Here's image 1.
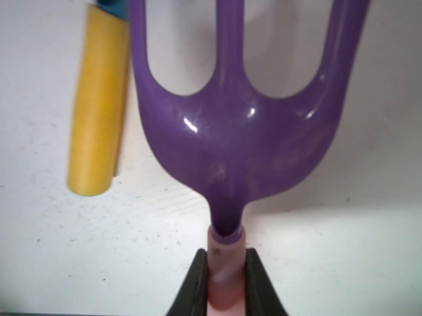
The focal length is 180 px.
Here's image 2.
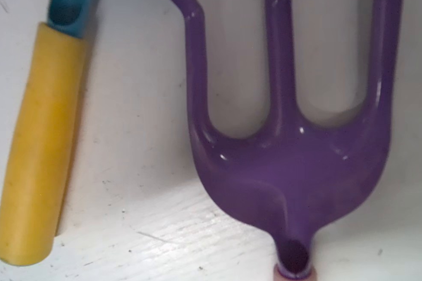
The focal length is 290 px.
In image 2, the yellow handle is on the left.
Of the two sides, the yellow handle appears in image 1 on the left.
